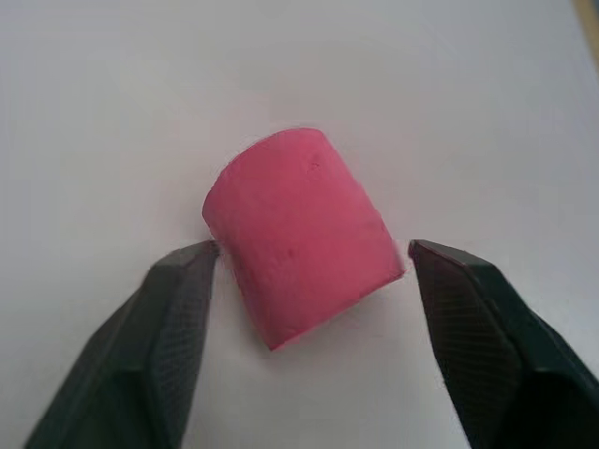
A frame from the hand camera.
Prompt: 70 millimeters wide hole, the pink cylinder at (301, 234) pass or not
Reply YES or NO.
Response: YES

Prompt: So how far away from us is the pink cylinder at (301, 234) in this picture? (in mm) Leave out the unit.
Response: 91

